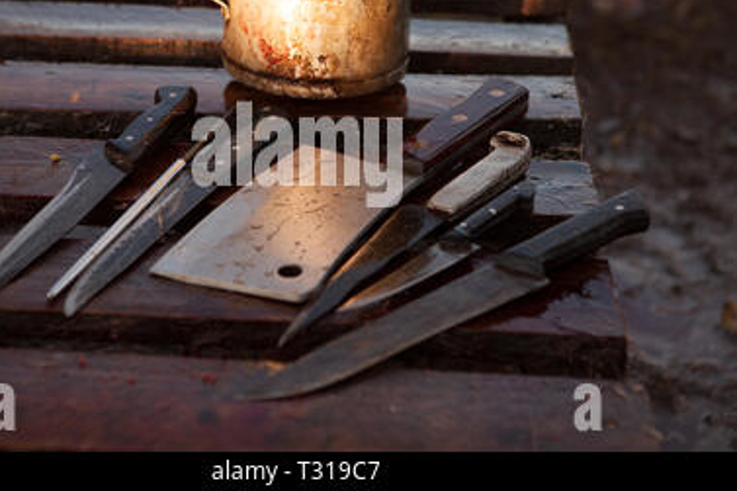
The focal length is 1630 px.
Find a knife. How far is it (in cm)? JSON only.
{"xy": [458, 298], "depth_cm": 99.4}
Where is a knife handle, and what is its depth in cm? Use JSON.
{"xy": [577, 235], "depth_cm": 103.2}
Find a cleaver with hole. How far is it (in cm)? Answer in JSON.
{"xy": [319, 212], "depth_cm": 105.8}
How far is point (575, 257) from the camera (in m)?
1.036
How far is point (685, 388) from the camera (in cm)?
148.9
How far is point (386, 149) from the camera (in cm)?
116.2
